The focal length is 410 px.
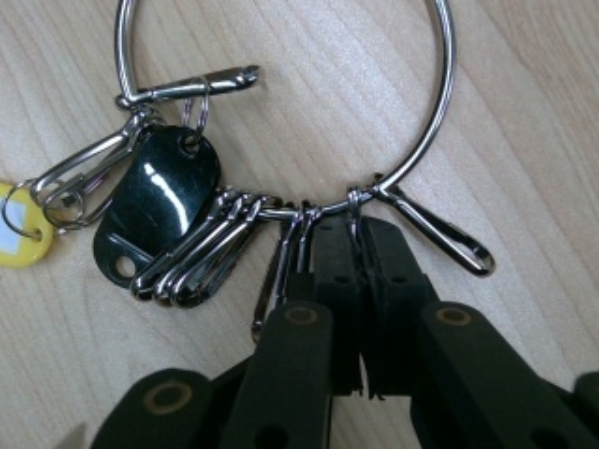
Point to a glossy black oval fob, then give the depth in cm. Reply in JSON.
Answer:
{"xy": [152, 201], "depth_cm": 10.4}

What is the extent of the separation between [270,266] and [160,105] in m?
0.052

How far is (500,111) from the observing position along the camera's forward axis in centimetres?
10.5

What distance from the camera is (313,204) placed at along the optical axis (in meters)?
0.110

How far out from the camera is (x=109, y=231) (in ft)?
0.349

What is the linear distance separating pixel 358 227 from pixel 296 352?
0.045 meters

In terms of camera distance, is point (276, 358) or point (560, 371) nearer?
point (276, 358)

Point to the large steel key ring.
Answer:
(285, 107)

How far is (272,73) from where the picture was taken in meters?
0.107

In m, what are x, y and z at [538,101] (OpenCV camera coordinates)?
(0.063, -0.032, 0.104)

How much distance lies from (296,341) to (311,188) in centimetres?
5.3

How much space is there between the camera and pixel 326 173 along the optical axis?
0.357 ft

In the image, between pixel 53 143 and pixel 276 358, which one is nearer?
pixel 276 358

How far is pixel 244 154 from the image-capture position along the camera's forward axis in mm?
109

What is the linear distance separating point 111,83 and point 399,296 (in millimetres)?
92

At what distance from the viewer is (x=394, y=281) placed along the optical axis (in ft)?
0.252

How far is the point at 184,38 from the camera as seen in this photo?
0.353 ft

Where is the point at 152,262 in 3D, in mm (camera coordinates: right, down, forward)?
(-37, 10, 105)
